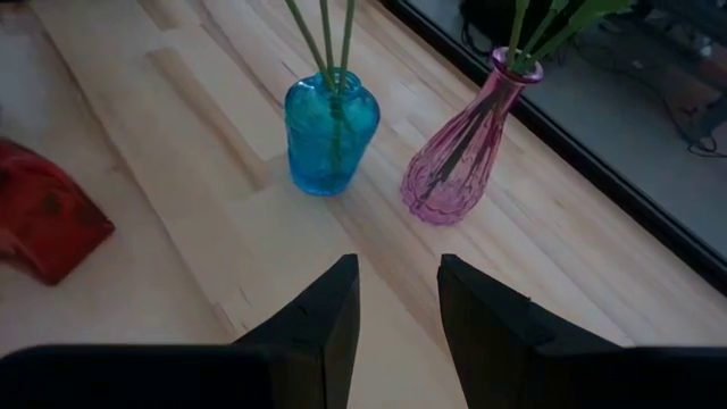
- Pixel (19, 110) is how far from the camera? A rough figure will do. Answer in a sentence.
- Relative to the camera, pixel (19, 110) sits at a depth of 30 centimeters.
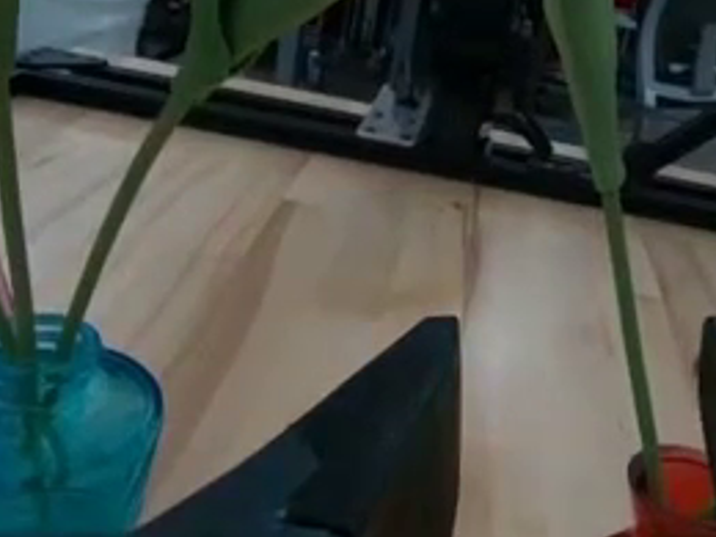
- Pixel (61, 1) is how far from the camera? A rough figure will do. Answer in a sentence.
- Relative to the camera, pixel (61, 1) sits at a depth of 245 centimeters.
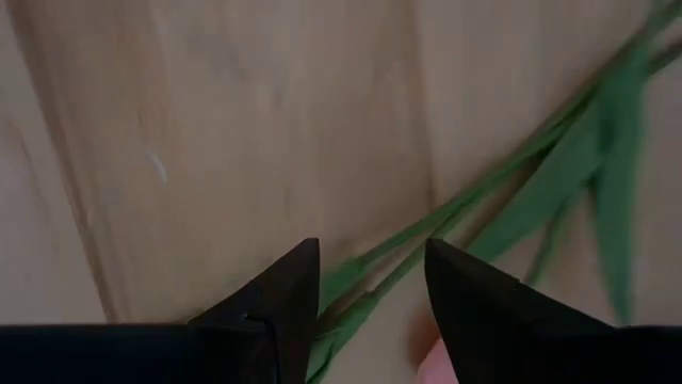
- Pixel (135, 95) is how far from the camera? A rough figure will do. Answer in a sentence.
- Relative to the camera, pixel (135, 95) sits at a depth of 12 centimeters.
